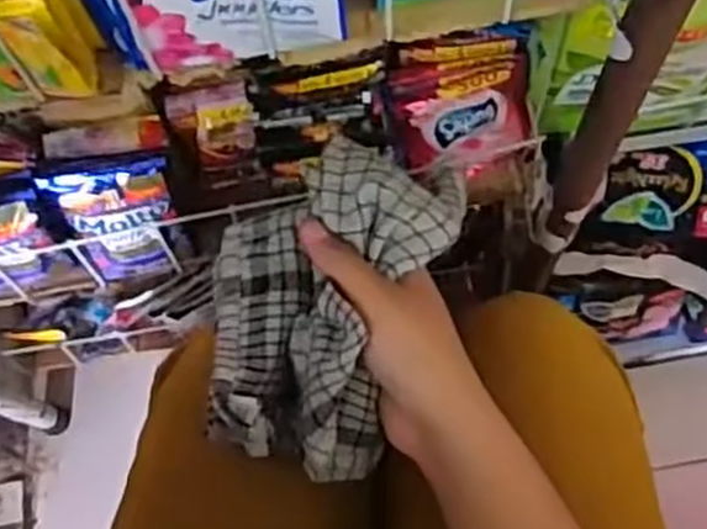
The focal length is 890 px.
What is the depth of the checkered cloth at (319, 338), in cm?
45.4
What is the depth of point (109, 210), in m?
0.561
